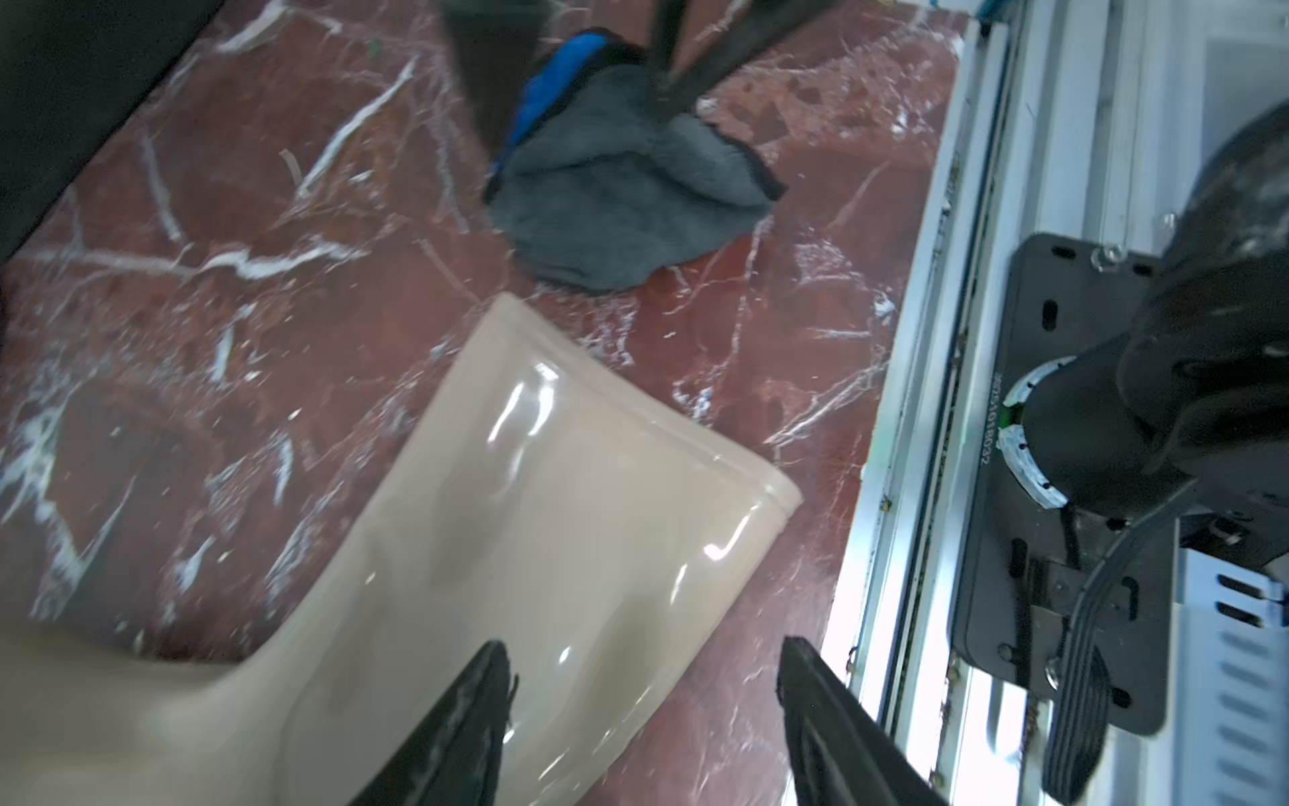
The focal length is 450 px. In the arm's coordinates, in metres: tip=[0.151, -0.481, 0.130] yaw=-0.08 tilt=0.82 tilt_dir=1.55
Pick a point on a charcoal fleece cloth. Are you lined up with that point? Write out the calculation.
Charcoal fleece cloth: at (619, 194)
Where the gripper would land, going straight down: (661, 613)
Error right in the picture ≈ -0.014 m
Error up in the picture ≈ 0.177 m
Picture right, in the arm's axes = (cos(yaw), sin(yaw)) = (cos(-0.08), sin(-0.08)) = (0.997, -0.080)
Picture up, in the arm's axes = (-sin(yaw), cos(yaw)) = (0.080, 0.997)
Move = error right × picture right + error up × picture up = -0.014 × (0.997, -0.080) + 0.177 × (0.080, 0.997) = (0.000, 0.178) m
Target = tip + move = (0.151, -0.481) + (0.000, 0.178) = (0.151, -0.303) m
Length of the move = √(0.000² + 0.178²) = 0.178 m
Lined up (within 0.02 m)? 0.178 ≥ 0.02, so no
